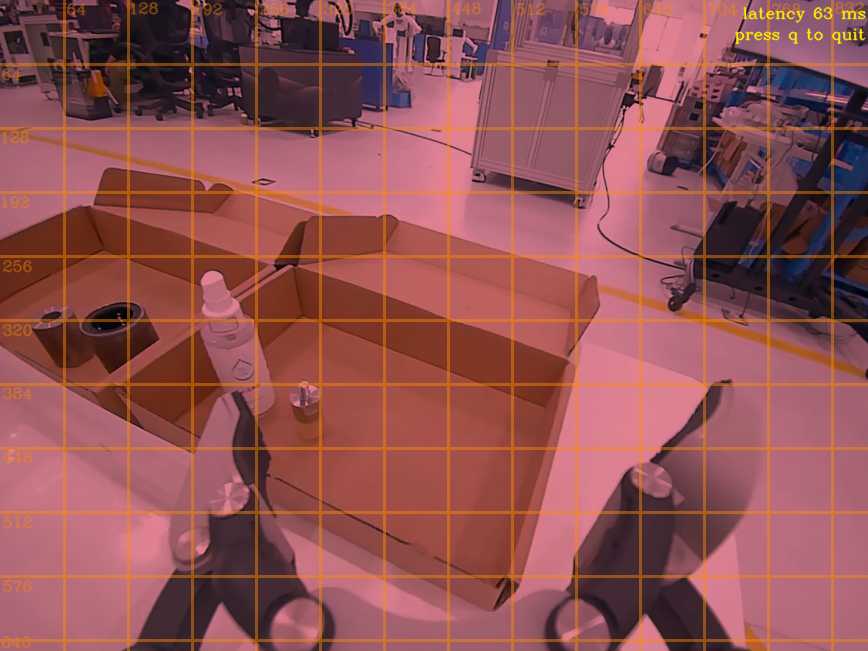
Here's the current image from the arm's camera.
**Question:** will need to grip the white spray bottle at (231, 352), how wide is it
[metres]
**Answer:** 0.040

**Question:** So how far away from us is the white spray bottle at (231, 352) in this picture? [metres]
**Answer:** 0.298

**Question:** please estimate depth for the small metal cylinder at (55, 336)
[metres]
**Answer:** 0.340

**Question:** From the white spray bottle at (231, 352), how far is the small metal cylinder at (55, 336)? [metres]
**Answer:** 0.209

